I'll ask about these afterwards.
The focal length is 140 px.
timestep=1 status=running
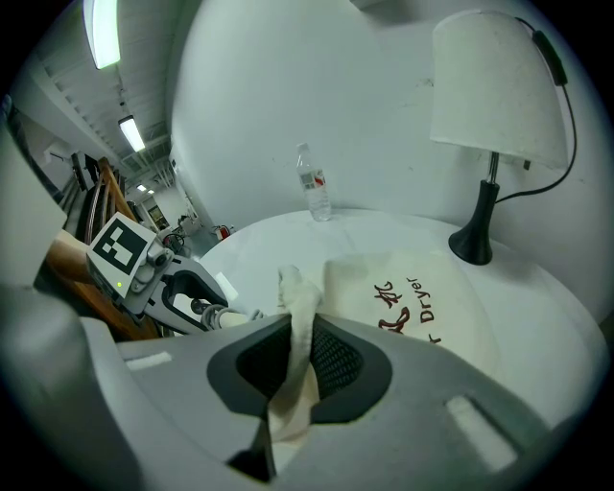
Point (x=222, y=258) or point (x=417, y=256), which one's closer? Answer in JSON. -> {"answer": "point (x=417, y=256)"}
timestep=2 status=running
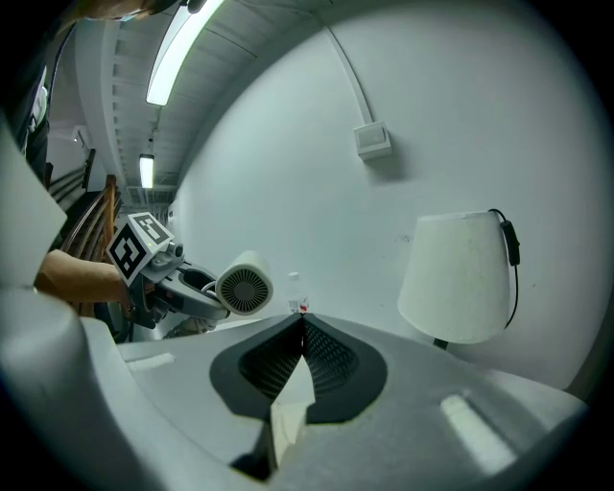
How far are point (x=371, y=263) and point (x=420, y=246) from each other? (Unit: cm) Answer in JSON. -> {"answer_cm": 19.8}
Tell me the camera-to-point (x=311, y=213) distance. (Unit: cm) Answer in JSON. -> {"answer_cm": 48.8}
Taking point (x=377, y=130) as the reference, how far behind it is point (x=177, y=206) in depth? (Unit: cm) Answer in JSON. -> {"answer_cm": 183.5}
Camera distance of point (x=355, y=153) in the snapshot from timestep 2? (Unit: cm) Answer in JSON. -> {"answer_cm": 37.6}
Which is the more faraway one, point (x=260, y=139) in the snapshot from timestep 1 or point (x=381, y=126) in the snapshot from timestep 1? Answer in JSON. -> {"answer": "point (x=260, y=139) in the snapshot from timestep 1"}
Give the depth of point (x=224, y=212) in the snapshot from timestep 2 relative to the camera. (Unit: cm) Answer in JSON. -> {"answer_cm": 88.2}
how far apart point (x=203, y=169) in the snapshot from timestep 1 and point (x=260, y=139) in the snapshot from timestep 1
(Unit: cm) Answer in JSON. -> {"answer_cm": 120.5}
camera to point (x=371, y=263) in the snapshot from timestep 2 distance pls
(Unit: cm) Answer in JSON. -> {"answer_cm": 38.8}
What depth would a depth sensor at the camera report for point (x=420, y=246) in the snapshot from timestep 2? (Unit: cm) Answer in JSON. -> {"answer_cm": 19.7}
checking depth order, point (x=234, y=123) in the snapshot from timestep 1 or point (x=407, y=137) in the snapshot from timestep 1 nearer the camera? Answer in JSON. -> {"answer": "point (x=407, y=137) in the snapshot from timestep 1"}
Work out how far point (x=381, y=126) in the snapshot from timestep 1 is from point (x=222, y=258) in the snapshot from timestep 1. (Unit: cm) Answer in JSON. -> {"answer_cm": 59.2}
